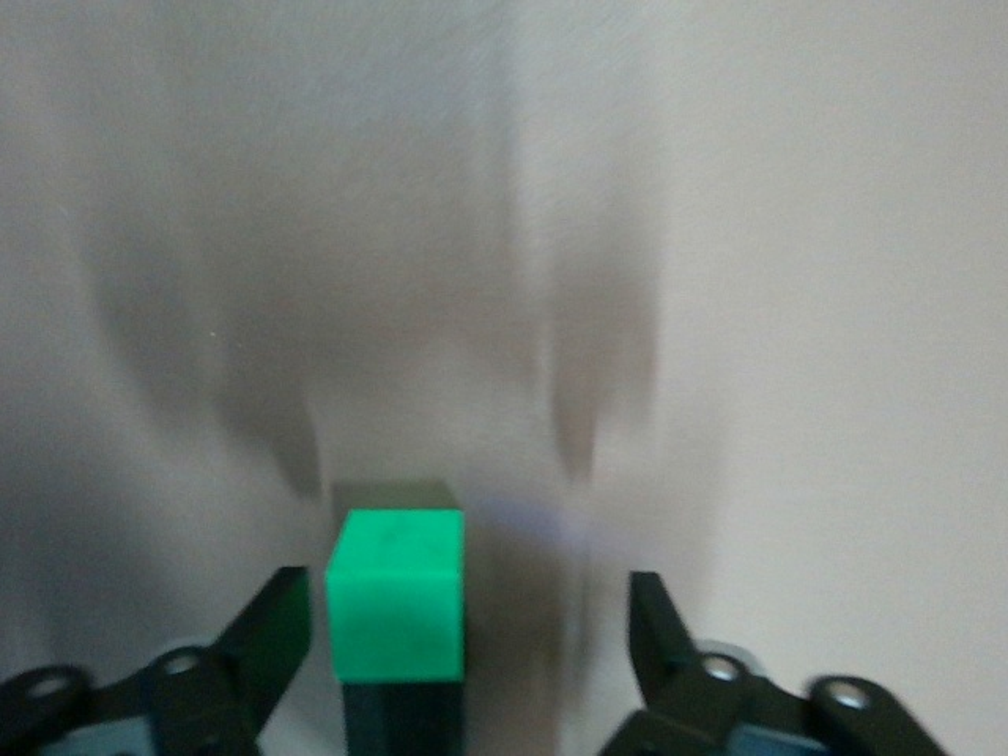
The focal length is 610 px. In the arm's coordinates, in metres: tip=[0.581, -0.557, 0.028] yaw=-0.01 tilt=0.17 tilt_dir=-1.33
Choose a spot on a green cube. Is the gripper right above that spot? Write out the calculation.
Green cube: at (397, 596)
Going straight down, the gripper lands at: (470, 615)
Offset right in the image ≈ -0.017 m
Offset up in the image ≈ 0.017 m
Image right, in the arm's axes = (cos(yaw), sin(yaw)) = (cos(-0.01), sin(-0.01)) = (1.000, -0.010)
Image up, in the arm's axes = (-sin(yaw), cos(yaw)) = (0.010, 1.000)
Move = offset right · image right + offset up · image up = -0.017 · (1.000, -0.010) + 0.017 · (0.010, 1.000) = (-0.017, 0.017) m
New position = tip + move = (0.581, -0.557) + (-0.017, 0.017) = (0.564, -0.540) m
Length of the move = √((-0.017)² + 0.017²) = 0.024 m
Lined up (within 0.02 m)? 0.024 ≥ 0.02, so no
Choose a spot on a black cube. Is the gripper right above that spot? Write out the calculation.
Black cube: at (402, 717)
Going straight down, the gripper lands at: (470, 615)
Offset right in the image ≈ -0.024 m
Offset up in the image ≈ -0.053 m
Image right, in the arm's axes = (cos(yaw), sin(yaw)) = (cos(-0.01), sin(-0.01)) = (1.000, -0.010)
Image up, in the arm's axes = (-sin(yaw), cos(yaw)) = (0.010, 1.000)
Move = offset right · image right + offset up · image up = -0.024 · (1.000, -0.010) + (-0.053) · (0.010, 1.000) = (-0.025, -0.053) m
New position = tip + move = (0.581, -0.557) + (-0.025, -0.053) = (0.556, -0.610) m
Length of the move = √((-0.025)² + (-0.053)²) = 0.059 m
Lined up (within 0.02 m)? 0.059 ≥ 0.02, so no
